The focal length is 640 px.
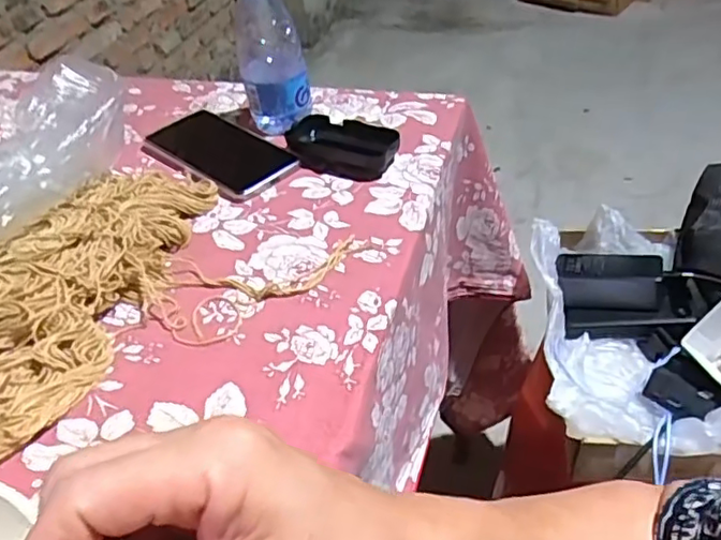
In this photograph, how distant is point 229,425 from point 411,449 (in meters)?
0.434

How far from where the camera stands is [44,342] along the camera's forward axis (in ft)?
1.509

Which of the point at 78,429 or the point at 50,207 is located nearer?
the point at 78,429

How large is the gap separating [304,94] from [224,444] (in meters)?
0.520

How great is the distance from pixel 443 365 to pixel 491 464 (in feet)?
2.305

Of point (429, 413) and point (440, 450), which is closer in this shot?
point (429, 413)

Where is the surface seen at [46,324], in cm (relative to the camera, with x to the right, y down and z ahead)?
(-22.0, 3.8, 47.6)

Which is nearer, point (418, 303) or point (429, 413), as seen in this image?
point (418, 303)

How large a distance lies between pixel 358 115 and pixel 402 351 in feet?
0.987

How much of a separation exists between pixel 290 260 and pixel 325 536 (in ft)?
1.119

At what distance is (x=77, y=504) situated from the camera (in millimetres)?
188

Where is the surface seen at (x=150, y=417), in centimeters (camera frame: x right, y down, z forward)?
(-13.4, 9.5, 43.0)

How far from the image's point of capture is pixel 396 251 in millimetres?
518

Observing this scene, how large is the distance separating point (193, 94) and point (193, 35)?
67.40 inches

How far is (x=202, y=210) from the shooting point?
583 mm

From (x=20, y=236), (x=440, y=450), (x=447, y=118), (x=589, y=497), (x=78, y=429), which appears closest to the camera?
(x=589, y=497)

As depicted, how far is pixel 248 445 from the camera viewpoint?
0.200 metres

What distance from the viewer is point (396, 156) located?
0.613 metres

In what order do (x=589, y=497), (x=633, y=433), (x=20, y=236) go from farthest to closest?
1. (x=633, y=433)
2. (x=20, y=236)
3. (x=589, y=497)

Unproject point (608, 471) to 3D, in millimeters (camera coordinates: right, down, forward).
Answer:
(254, 206, 638)

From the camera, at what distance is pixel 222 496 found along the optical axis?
0.192m

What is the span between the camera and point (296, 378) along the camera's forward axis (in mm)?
435

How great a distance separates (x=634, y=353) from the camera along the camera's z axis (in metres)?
0.747
